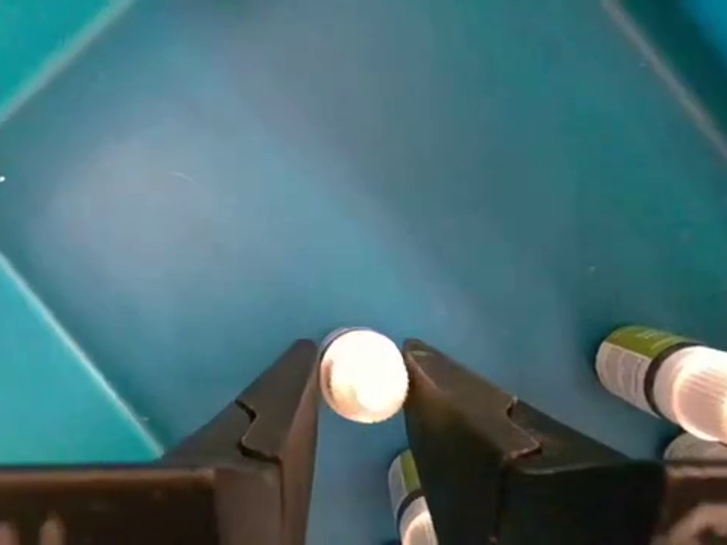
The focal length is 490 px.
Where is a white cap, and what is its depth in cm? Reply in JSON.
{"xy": [364, 383], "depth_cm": 9.1}
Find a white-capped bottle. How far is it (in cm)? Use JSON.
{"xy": [691, 383], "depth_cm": 9.7}
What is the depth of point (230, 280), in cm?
13.4
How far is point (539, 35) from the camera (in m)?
0.12
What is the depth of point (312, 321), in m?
0.13
